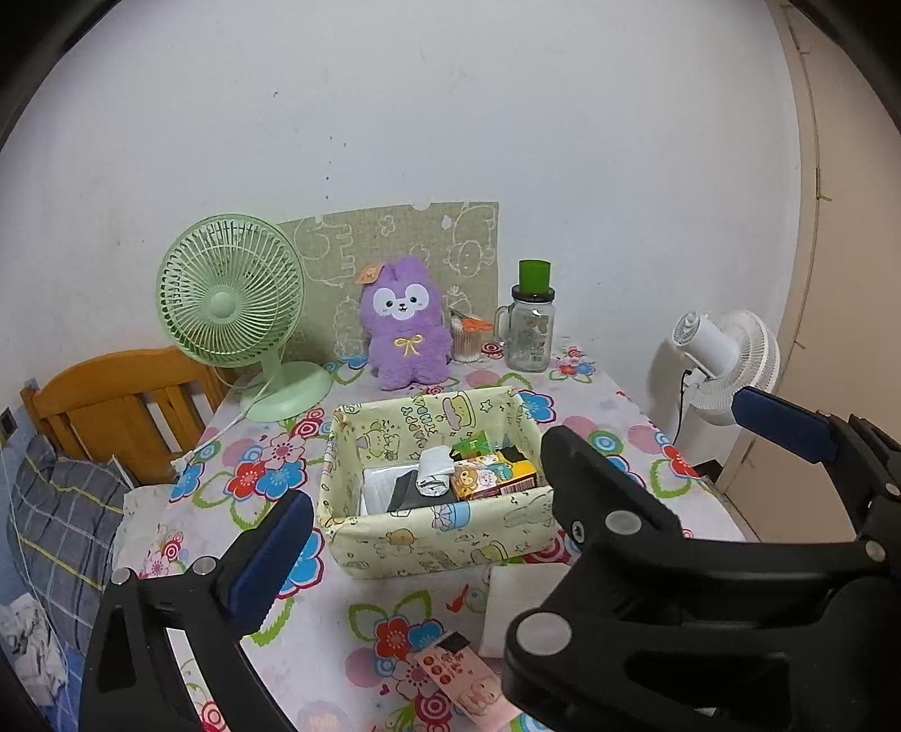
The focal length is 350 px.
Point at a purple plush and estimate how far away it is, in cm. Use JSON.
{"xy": [401, 306], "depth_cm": 54.1}
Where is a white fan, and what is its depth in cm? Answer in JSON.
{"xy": [736, 352], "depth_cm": 59.3}
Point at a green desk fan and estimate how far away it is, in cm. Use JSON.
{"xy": [230, 280], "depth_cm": 34.3}
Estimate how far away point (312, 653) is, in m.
0.22
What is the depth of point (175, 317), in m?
0.34
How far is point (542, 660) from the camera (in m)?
0.04
